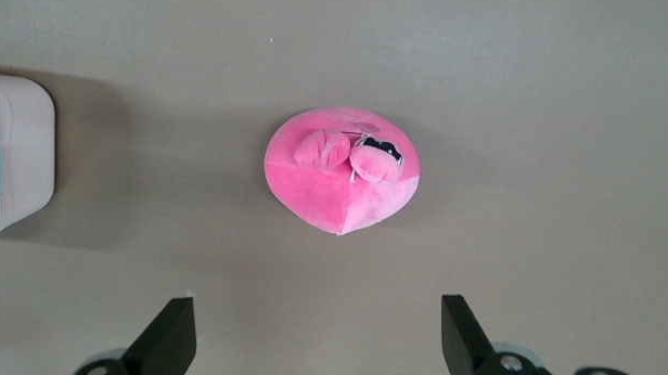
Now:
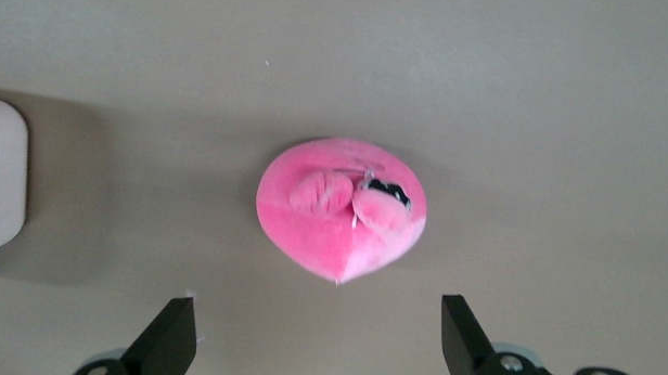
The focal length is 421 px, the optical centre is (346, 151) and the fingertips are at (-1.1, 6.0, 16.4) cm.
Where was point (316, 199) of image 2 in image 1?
[318, 154]
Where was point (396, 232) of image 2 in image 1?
[390, 185]
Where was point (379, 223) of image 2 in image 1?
[373, 175]
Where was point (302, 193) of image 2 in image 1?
[304, 149]
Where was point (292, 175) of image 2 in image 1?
[295, 136]
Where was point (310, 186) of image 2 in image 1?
[312, 142]
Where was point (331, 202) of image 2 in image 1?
[330, 155]
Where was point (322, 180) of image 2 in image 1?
[322, 136]
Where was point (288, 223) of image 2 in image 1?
[294, 180]
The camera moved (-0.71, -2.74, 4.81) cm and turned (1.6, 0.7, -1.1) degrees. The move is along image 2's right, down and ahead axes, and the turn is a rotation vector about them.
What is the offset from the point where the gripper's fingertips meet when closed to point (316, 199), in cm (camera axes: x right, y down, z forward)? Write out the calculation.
Match in image 1: (318, 154)
Lens distortion: small
Without the rotation = (318, 154) rotated by (-1.6, -0.7, 1.1) degrees = (313, 165)
Disparity in y = 165 - 199 = -34 px
Pixels from centre = 165 - 151 = 14 px
Depth = (focal length * move down - pixels from centre * move ahead) / disparity = (421 * (-2.74) - 14 * 4.81) / (-34) = (-1153.54 - 67.34) / (-34) = -1220.88 / (-34) = 35.9 cm
Right of the camera = (x - centre x) * depth / focal length = (316 - 346) * 35.9 / 421 = -2.6 cm
Down from the camera = (y - centre y) * depth / focal length = (199 - 151) * 35.9 / 421 = 4.1 cm
Offset = (right, down, depth) - fingertips = (-2.6, 4.1, 35.9) - (-1.1, 6.0, 16.4) = (-1.5, -1.9, 19.5) cm
Would closing now pinch that exact spot? no
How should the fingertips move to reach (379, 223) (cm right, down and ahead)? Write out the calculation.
Match in image 1: (373, 175)
Lens distortion: small
Without the rotation = (373, 175) rotated by (-1.6, -0.7, 1.1) degrees = (367, 187)
Disparity in y = 187 - 223 = -36 px
Pixels from centre = 187 - 151 = 36 px
Depth = (focal length * move down - pixels from centre * move ahead) / disparity = (421 * (-2.74) - 36 * 4.81) / (-36) = (-1153.54 - 173.16) / (-36) = -1326.7 / (-36) = 36.9 cm
Right of the camera = (x - centre x) * depth / focal length = (379 - 346) * 36.9 / 421 = 2.9 cm
Down from the camera = (y - centre y) * depth / focal length = (223 - 151) * 36.9 / 421 = 6.3 cm
Offset = (right, down, depth) - fingertips = (2.9, 6.3, 36.9) - (-1.1, 6.0, 16.4) = (4.0, 0.3, 20.5) cm
Would closing now pinch that exact spot? no
